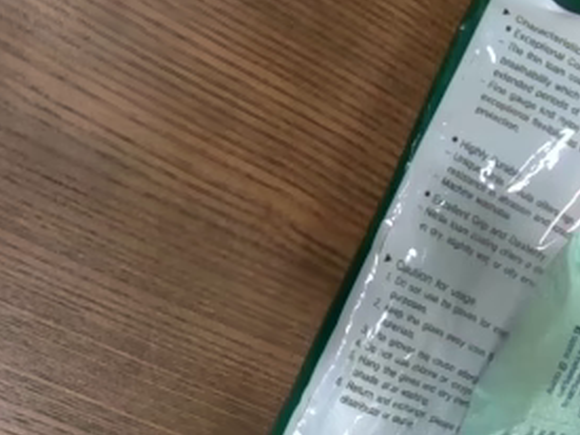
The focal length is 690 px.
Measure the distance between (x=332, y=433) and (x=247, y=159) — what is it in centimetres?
7.6

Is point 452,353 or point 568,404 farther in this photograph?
point 452,353

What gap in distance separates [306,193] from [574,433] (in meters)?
0.087

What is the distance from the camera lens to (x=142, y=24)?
6.92 inches

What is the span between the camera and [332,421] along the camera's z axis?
0.594 feet

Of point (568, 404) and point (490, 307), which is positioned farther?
point (490, 307)

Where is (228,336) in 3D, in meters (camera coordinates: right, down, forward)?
(-0.015, 0.031, 0.181)

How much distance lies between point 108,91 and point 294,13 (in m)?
0.050

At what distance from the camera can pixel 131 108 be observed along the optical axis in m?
0.177

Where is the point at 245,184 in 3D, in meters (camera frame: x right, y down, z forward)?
(-0.011, -0.008, 0.179)

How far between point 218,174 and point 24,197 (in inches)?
1.88

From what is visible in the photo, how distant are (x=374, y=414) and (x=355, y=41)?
0.098 meters

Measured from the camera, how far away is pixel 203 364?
0.594 ft

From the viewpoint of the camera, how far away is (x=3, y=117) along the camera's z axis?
6.94 inches

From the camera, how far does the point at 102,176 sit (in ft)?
0.583

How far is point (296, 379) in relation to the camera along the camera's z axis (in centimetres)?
18.2

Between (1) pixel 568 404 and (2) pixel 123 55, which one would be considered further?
(2) pixel 123 55

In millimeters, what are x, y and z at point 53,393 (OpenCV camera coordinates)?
(-60, 45, 181)

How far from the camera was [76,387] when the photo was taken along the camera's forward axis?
0.593 feet

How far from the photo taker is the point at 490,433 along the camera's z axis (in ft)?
0.517

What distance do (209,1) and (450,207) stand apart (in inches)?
3.15
